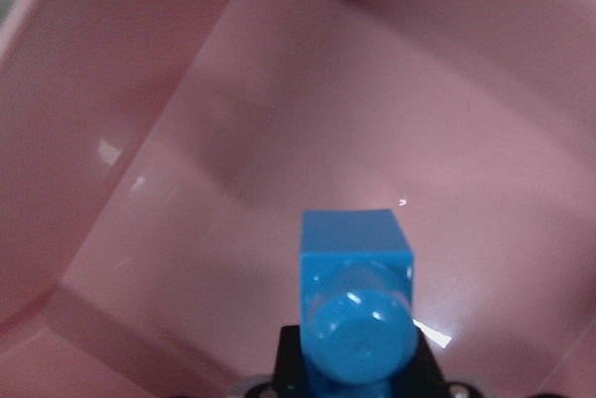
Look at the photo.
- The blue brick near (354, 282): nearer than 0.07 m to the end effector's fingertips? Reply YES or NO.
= YES
